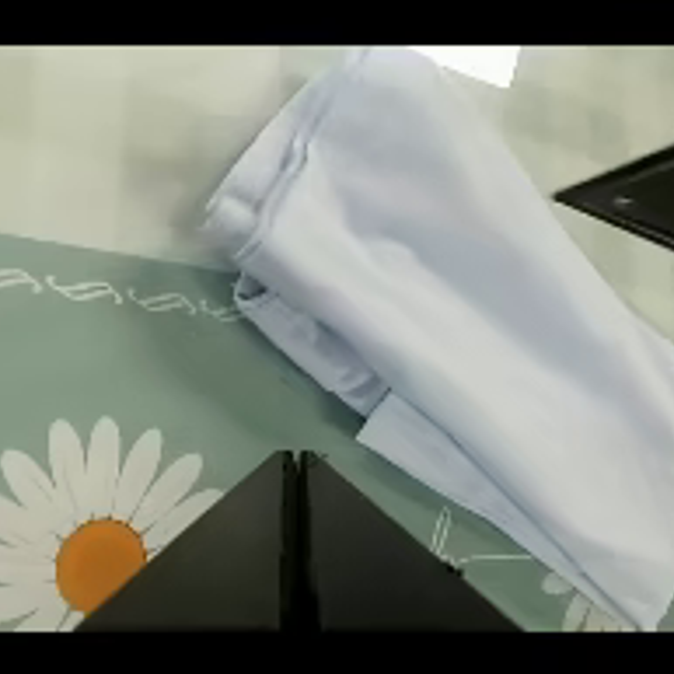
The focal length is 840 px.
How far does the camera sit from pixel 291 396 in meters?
0.39

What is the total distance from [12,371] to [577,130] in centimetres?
38.6

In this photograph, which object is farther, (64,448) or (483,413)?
(483,413)

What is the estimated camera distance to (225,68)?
15.86 inches

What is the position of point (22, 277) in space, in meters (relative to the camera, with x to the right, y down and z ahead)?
(-0.126, -0.024, 0.332)

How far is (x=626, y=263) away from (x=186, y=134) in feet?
1.02

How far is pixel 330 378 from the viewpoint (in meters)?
0.41

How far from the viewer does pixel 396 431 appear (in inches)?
16.67

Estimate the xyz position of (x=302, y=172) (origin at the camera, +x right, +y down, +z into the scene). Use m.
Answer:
(-0.017, -0.082, 0.418)

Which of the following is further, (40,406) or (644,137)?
(644,137)

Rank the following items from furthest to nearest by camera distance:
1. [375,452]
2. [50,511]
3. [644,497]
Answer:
[644,497] → [375,452] → [50,511]

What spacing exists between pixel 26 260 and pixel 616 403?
0.35m

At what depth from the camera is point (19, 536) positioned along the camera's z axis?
1.032 ft

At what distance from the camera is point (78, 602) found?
1.057ft

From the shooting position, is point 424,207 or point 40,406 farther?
point 424,207

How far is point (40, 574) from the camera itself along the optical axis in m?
0.32

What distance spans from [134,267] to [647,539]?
1.133 ft

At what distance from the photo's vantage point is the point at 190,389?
36.5cm

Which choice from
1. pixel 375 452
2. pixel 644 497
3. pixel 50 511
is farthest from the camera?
pixel 644 497

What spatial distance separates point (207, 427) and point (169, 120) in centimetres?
14.1

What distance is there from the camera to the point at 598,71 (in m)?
0.57

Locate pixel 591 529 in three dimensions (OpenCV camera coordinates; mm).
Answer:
(147, 111, 488)

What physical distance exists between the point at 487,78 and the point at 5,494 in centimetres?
35.9
